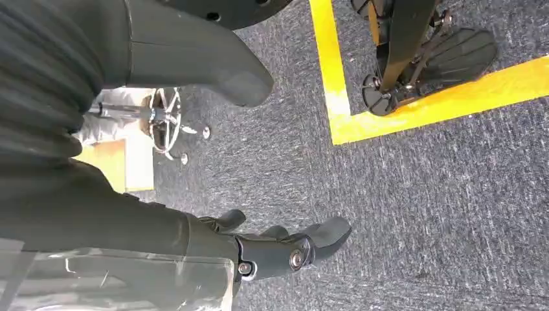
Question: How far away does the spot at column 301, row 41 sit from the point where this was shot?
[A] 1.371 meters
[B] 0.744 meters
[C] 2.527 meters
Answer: [B]

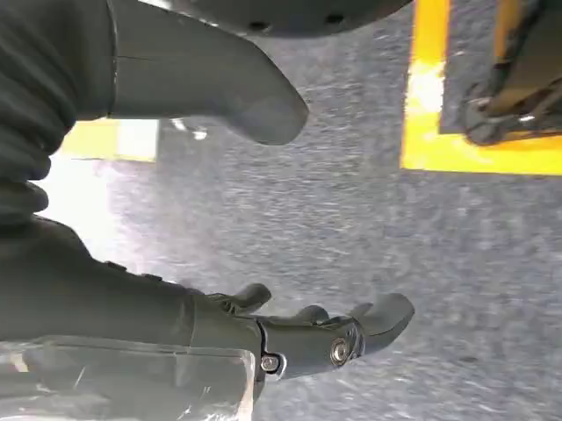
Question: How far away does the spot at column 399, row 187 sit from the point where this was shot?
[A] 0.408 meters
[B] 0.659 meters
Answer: [B]

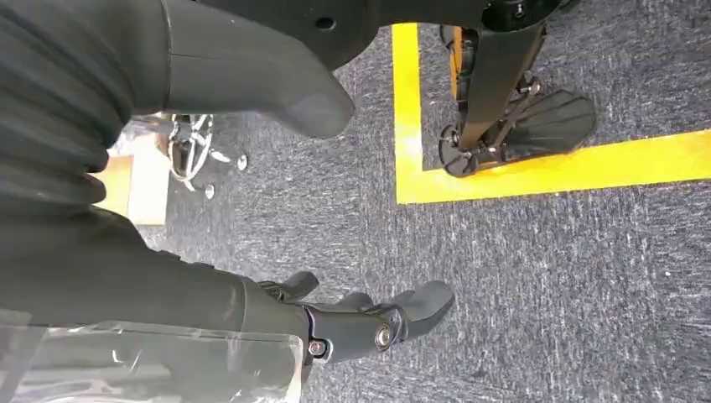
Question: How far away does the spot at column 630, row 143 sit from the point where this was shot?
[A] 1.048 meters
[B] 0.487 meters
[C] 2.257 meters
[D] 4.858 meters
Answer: [B]

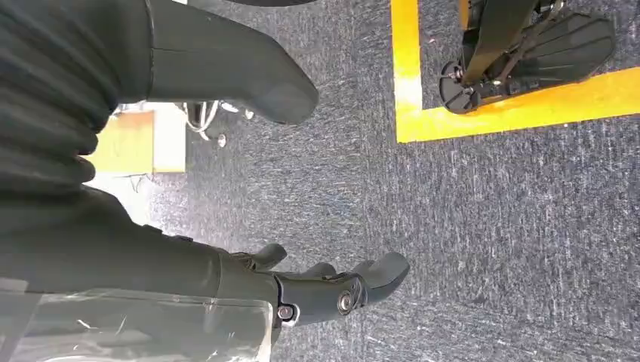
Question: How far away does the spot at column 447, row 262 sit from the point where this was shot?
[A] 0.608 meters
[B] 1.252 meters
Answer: [A]

